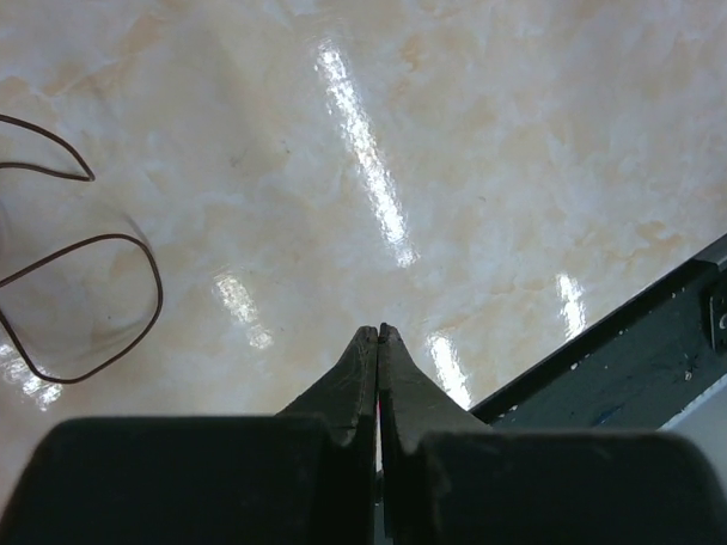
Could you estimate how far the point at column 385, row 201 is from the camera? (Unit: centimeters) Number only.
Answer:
23.1
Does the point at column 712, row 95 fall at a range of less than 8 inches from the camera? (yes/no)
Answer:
no
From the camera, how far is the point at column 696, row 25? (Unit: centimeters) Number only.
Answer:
27.8
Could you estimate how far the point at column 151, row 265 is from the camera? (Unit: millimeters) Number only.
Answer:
198
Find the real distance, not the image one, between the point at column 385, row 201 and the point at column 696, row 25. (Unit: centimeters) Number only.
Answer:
22.8
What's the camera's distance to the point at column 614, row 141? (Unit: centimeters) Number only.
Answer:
27.8
